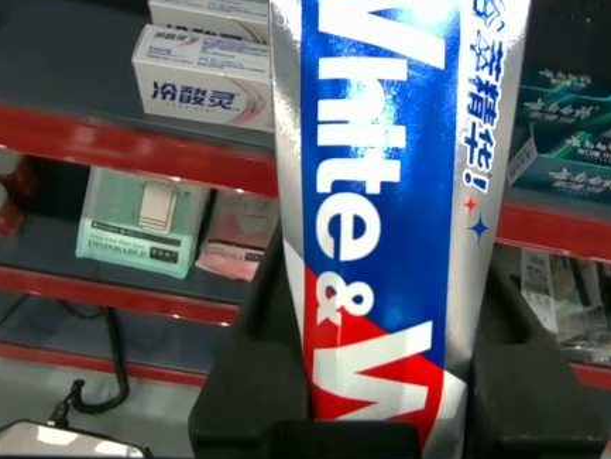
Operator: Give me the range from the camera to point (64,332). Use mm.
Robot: In camera coordinates, point (64,332) has a depth of 1071 mm.
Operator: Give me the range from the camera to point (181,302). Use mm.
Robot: In camera coordinates, point (181,302) has a depth of 767 mm.
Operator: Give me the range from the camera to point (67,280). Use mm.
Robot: In camera coordinates, point (67,280) has a depth of 749 mm.
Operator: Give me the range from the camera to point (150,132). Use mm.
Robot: In camera coordinates, point (150,132) has a depth of 385 mm.
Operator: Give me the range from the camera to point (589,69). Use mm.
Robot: In camera coordinates, point (589,69) has a depth of 526 mm.
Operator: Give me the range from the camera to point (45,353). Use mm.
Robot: In camera coordinates, point (45,353) has a depth of 1065 mm.
